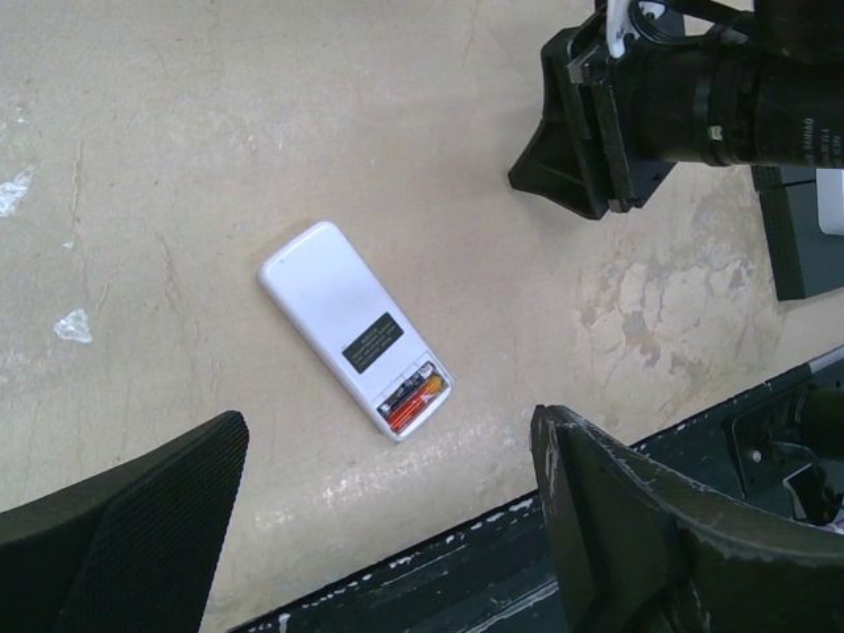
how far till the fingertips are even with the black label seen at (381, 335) 13.5 cm forward.
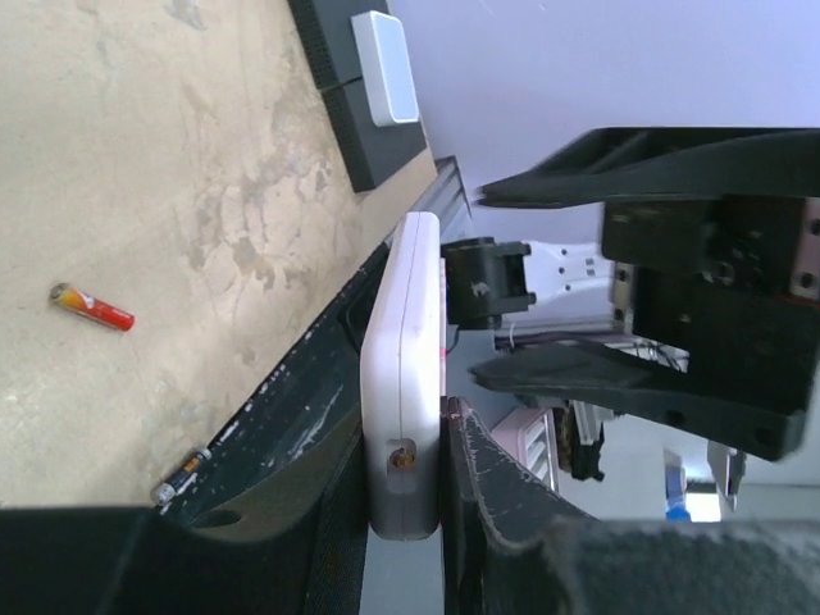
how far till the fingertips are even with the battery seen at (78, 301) 11.1 cm forward.
